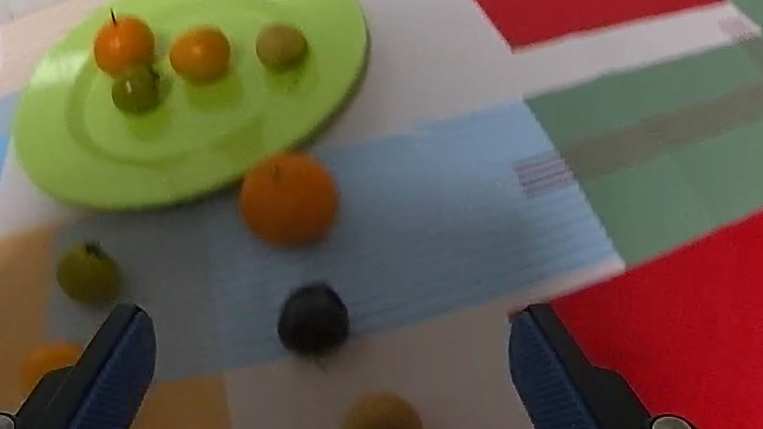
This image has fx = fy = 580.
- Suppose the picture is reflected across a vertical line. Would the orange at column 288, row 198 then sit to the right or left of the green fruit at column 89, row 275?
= left
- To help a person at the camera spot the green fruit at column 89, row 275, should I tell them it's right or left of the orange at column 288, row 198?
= left
